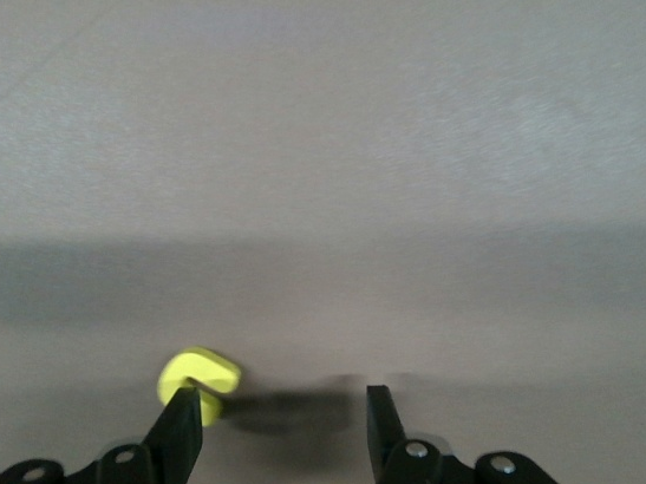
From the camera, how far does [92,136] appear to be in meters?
0.16

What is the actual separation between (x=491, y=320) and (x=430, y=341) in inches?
0.94

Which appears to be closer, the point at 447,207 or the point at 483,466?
the point at 483,466

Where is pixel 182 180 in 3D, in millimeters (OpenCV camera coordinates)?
(-51, -23, 165)

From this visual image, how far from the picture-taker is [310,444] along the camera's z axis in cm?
17.2

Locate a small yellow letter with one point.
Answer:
[201, 375]

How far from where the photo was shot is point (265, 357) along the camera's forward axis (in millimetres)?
170

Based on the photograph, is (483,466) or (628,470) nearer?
(483,466)

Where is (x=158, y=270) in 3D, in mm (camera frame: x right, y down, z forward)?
(-61, 11, 167)

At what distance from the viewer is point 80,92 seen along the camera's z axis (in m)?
0.16

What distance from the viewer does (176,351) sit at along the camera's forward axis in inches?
6.66

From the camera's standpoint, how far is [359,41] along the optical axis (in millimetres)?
162

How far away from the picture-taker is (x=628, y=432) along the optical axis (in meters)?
0.17

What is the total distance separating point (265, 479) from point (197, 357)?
0.184ft

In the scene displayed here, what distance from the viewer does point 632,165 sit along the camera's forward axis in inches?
6.54

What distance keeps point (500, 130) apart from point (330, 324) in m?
0.09

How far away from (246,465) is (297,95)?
0.14 m

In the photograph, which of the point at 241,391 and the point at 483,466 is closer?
the point at 483,466
